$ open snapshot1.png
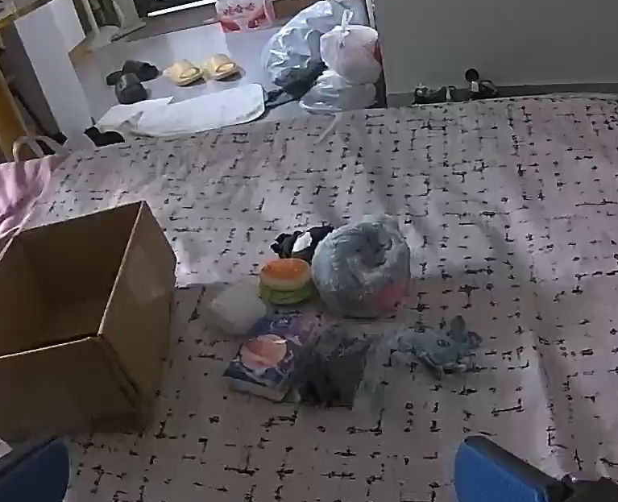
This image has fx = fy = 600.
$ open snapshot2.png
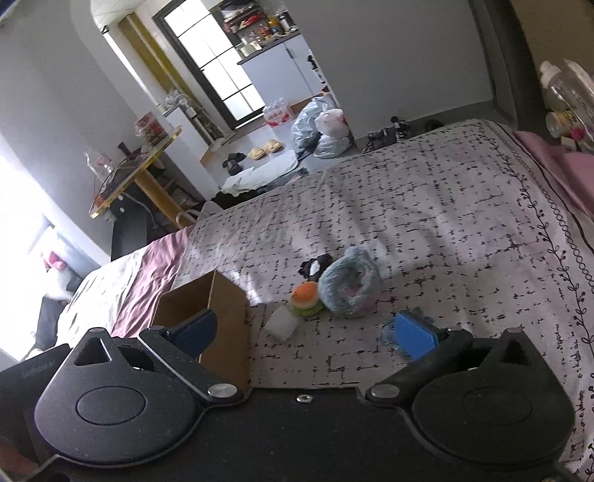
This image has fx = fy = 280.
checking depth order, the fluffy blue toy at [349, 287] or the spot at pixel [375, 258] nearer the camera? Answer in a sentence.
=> From the camera's viewpoint, the closer of the fluffy blue toy at [349, 287] and the spot at pixel [375, 258] is the fluffy blue toy at [349, 287].
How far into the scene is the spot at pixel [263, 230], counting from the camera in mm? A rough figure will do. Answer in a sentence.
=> The spot at pixel [263, 230] is at a depth of 603 millimeters.
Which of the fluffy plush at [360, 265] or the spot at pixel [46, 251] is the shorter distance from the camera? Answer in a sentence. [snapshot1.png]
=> Between the fluffy plush at [360, 265] and the spot at pixel [46, 251], the one closer to the camera is the fluffy plush at [360, 265].
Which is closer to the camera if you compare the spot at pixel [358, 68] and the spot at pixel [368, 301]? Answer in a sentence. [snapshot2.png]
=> Weighing the spot at pixel [358, 68] against the spot at pixel [368, 301] for camera distance, the nearer is the spot at pixel [368, 301].
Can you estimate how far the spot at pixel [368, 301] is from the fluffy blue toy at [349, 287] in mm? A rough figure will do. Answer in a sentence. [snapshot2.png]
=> The spot at pixel [368, 301] lies at a distance from the fluffy blue toy at [349, 287] of about 28 millimeters.
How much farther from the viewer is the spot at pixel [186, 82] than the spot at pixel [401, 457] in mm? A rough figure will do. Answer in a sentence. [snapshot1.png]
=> The spot at pixel [186, 82] sits deeper in the scene than the spot at pixel [401, 457], by 1862 millimeters.
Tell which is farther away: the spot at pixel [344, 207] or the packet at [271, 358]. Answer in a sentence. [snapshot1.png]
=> Between the spot at pixel [344, 207] and the packet at [271, 358], the more distant from the lens is the spot at pixel [344, 207].
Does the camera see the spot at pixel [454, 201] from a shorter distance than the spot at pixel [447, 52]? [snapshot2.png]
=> yes
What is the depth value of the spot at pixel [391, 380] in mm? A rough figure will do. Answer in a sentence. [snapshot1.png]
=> Seen from the camera, the spot at pixel [391, 380] lies at a depth of 425 millimeters.
